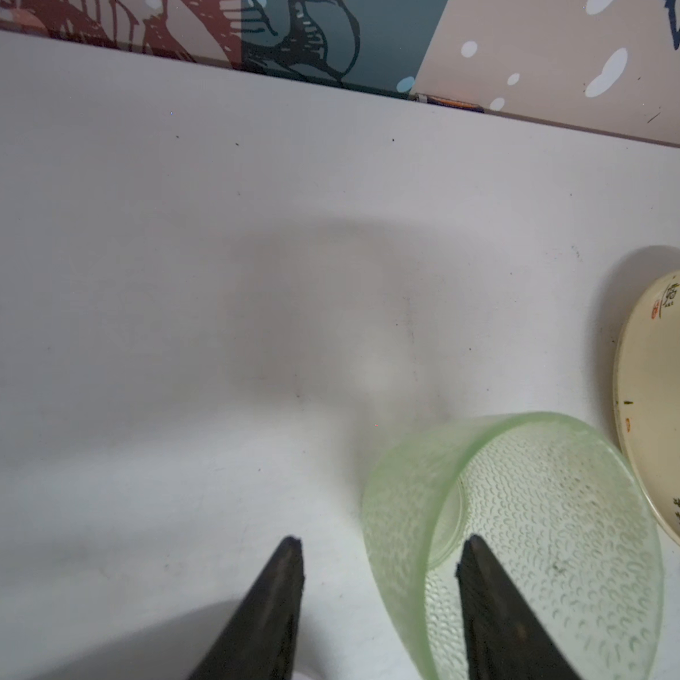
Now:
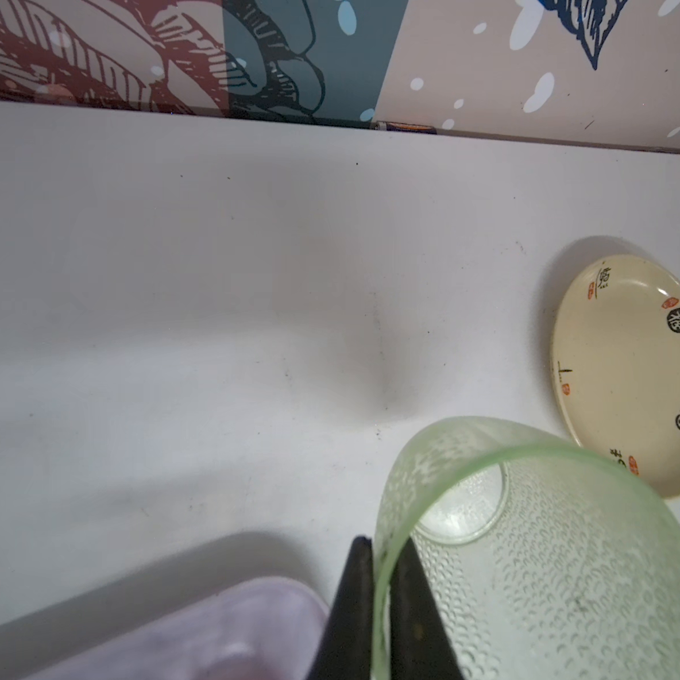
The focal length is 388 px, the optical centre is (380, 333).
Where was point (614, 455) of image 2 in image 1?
[677, 505]
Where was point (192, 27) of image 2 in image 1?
out of view
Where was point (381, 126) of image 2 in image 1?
[421, 98]
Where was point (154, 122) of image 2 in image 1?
[147, 67]
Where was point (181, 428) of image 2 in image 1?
[159, 460]
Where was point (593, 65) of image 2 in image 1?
[675, 43]
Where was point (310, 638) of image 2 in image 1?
out of view
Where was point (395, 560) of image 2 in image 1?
on the gripper
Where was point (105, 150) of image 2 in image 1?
[81, 96]
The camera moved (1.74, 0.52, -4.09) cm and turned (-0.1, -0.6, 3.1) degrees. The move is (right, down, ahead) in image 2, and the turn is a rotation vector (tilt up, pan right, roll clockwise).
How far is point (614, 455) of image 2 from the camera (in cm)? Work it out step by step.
Match in image 1: (677, 505)
Lens distortion: small, but non-square pixels can throw off triangulation
Estimated depth ≈ 24.9 cm
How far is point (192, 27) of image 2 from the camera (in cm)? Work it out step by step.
Match in image 1: out of view, so can't triangulate
Estimated depth ≈ 18.2 cm
